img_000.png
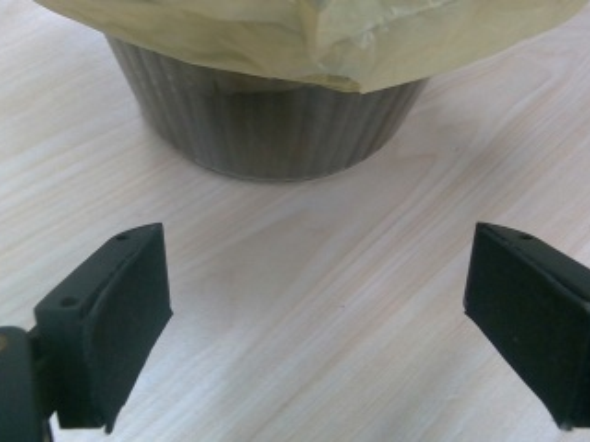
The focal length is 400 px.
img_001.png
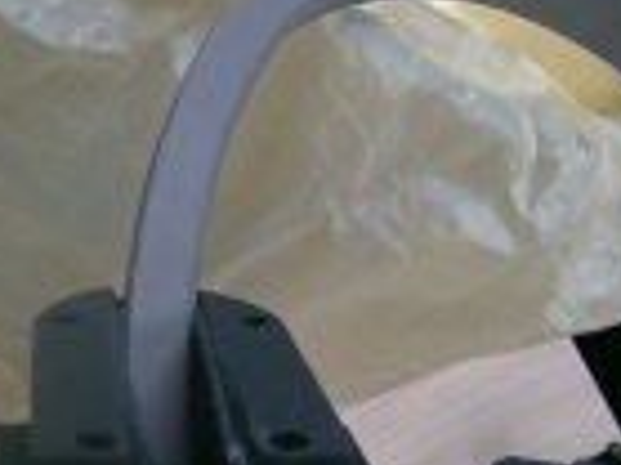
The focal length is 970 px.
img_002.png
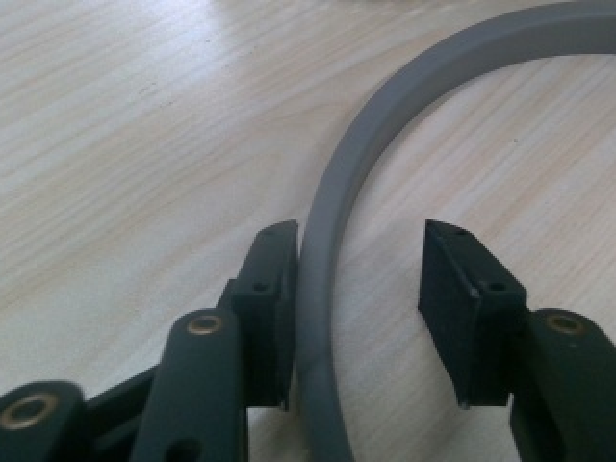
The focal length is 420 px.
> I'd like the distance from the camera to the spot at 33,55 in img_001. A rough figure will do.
17 centimeters.
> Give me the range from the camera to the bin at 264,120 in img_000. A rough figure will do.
It's roughly 17 centimeters from the lens.
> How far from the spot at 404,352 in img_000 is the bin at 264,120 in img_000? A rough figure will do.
About 12 centimeters, straight-line.
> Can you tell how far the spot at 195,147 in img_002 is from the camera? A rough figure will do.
Estimated at 13 centimeters.
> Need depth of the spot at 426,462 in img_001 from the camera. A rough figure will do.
Looks like 56 centimeters.
